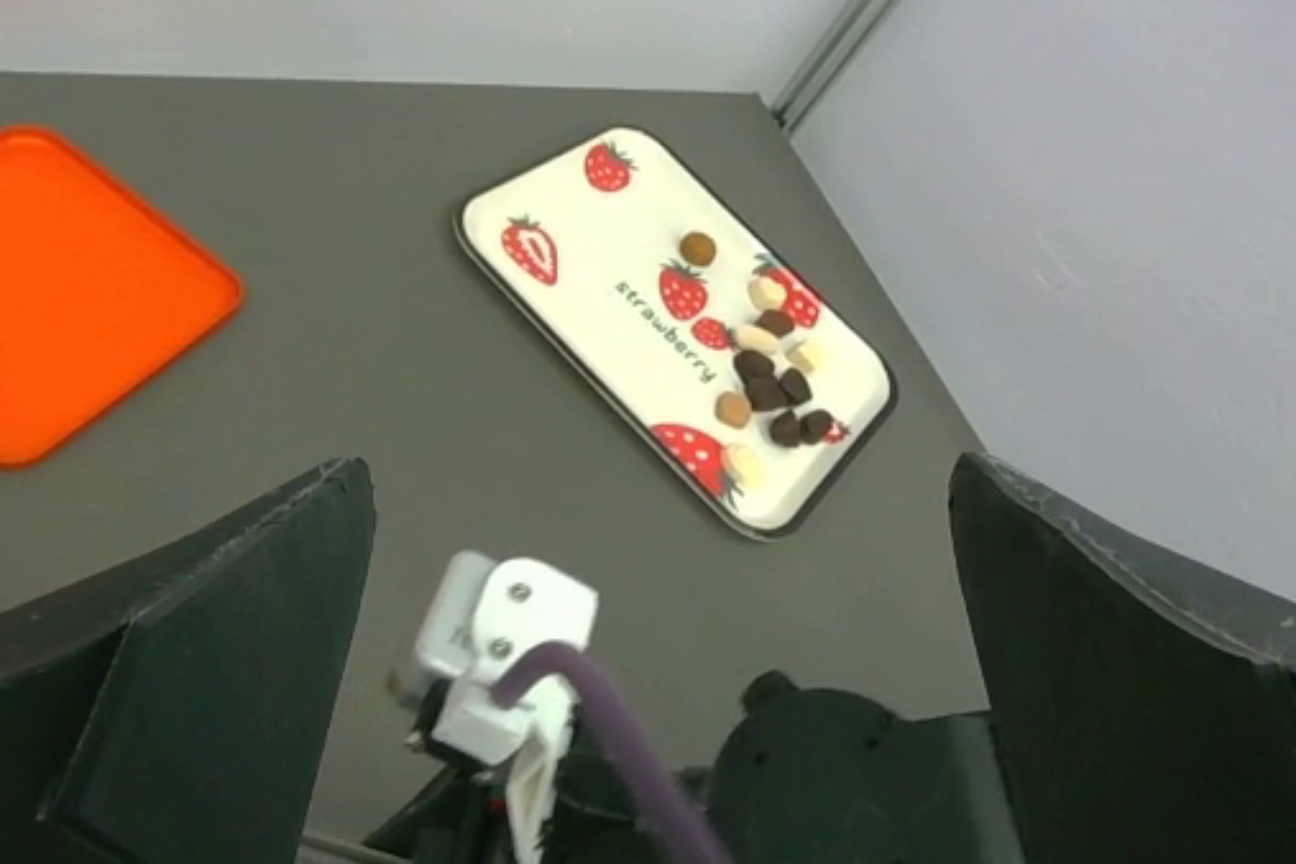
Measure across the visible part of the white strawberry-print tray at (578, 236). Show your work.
True span ≈ 35.3 cm
Opposite edges: (533, 169), (836, 472)
Span in the image = √((836 − 533)² + (472 − 169)²) = 429 px
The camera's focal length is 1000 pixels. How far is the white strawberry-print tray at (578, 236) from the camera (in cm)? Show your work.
Distance = focal length × true span / span in the image = 1000 × 35.3 / 429 = 82.3 cm
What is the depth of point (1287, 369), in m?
0.757
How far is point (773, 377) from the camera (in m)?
0.816
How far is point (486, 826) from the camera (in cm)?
28.1
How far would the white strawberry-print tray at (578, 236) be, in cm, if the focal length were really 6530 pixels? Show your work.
Distance = focal length × true span / span in the image = 6530 × 35.3 / 429 = 537.3 cm
